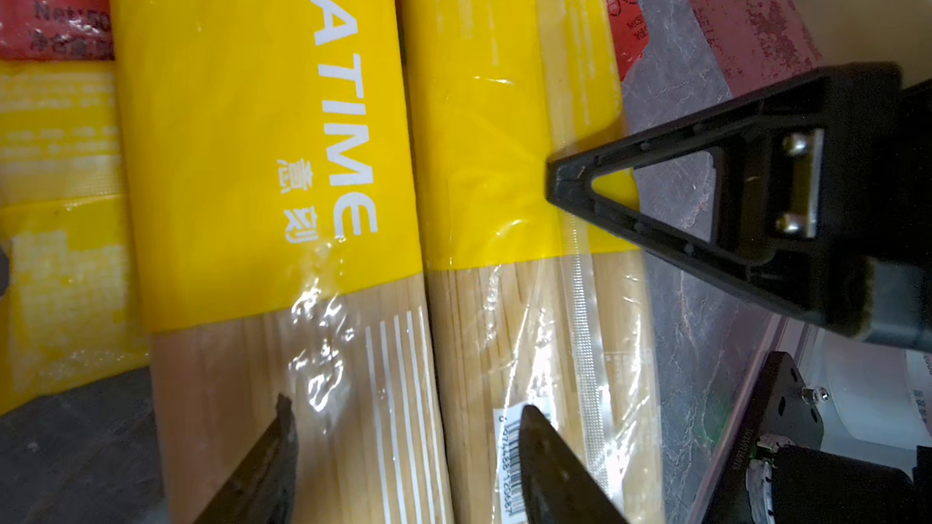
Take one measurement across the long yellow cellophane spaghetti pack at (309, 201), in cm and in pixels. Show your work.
Actual span ~ 8.0 cm
Edges: (132, 222), (413, 190)
Span in pixels = sqrt((413 - 132)**2 + (222 - 190)**2) = 283 px
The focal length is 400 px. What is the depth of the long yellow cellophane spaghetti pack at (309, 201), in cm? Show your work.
Distance from the camera = focal length * actual span / span in pixels = 400 * 8.0 / 283 = 11.3 cm
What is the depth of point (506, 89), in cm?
14.5
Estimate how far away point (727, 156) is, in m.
0.137
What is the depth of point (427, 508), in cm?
12.5
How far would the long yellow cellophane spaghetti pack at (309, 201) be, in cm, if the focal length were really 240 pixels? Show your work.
Distance from the camera = focal length * actual span / span in pixels = 240 * 8.0 / 283 = 6.8 cm
